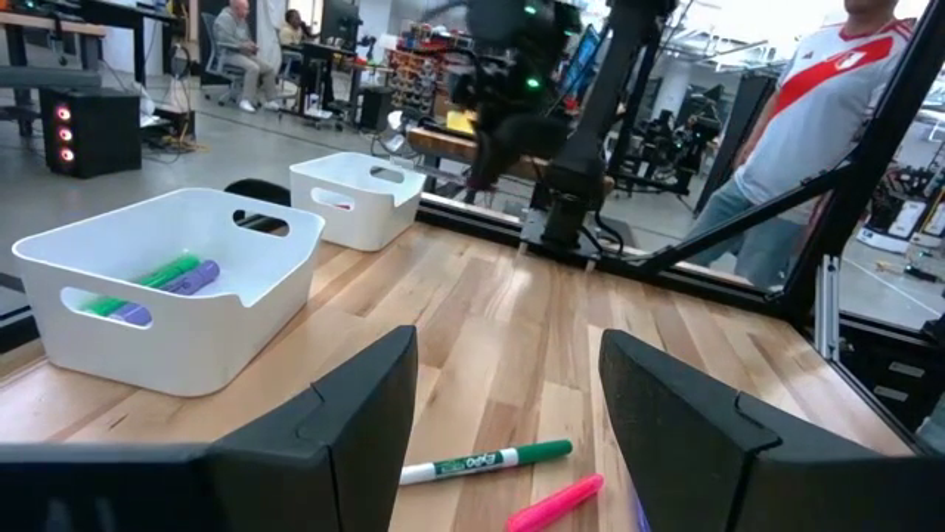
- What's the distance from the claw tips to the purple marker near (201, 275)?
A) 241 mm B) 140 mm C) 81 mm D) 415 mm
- D)
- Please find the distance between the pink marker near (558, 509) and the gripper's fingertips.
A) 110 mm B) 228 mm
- B)
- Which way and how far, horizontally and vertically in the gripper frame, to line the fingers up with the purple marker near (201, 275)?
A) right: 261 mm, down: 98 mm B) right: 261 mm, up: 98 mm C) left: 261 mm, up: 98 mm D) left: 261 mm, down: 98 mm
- D)
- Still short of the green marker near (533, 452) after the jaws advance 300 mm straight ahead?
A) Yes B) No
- B)
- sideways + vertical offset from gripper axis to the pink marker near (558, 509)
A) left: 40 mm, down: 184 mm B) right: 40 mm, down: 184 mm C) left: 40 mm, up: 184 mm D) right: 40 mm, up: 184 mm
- B)
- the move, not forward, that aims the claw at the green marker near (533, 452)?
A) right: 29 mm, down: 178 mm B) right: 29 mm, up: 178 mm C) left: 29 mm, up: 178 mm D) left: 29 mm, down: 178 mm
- A)
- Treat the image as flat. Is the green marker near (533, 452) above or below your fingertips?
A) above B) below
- B)
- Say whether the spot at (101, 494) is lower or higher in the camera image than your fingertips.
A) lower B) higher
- A)
